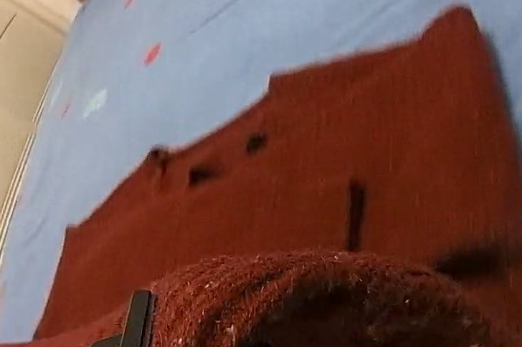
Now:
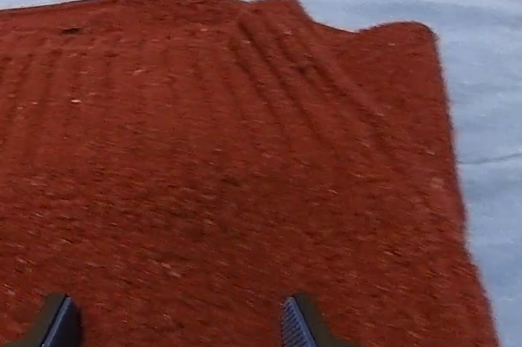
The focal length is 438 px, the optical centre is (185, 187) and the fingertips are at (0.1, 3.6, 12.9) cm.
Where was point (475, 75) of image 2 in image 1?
[518, 5]
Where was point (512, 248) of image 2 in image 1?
out of view
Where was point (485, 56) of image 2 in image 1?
out of view
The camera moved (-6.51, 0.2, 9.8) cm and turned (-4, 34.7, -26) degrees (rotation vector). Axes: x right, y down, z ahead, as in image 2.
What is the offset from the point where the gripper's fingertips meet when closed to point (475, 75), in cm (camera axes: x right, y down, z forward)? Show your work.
Match in image 1: (518, 5)
Lens distortion: too large to triangulate
Estimated depth ≈ 20.4 cm
Right of the camera ≈ 16.5 cm
Down from the camera ≈ -6.4 cm
From the fingertips = (right, down, depth) - fingertips = (16.5, -6.4, 20.4) - (0.1, 3.6, 12.9) = (16.4, -10.0, 7.5) cm
Between the fingers? no
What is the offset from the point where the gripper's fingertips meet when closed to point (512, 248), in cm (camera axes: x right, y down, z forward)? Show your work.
Match in image 1: out of view, so can't triangulate
Estimated depth ≈ 14.2 cm
Right of the camera ≈ 13.5 cm
Down from the camera ≈ 2.5 cm
From the fingertips = (right, down, depth) - fingertips = (13.5, 2.5, 14.2) - (0.1, 3.6, 12.9) = (13.4, -1.1, 1.3) cm
Between the fingers? no
